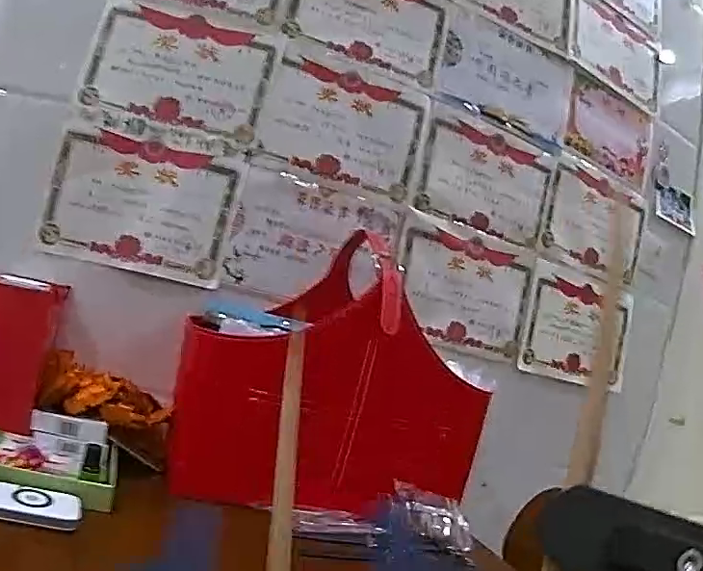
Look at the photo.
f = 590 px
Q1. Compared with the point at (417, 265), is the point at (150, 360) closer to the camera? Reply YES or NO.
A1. YES

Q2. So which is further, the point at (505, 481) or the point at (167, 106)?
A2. the point at (505, 481)

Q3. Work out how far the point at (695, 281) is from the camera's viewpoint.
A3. roughly 48.6 inches

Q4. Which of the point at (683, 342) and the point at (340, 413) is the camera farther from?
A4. the point at (683, 342)

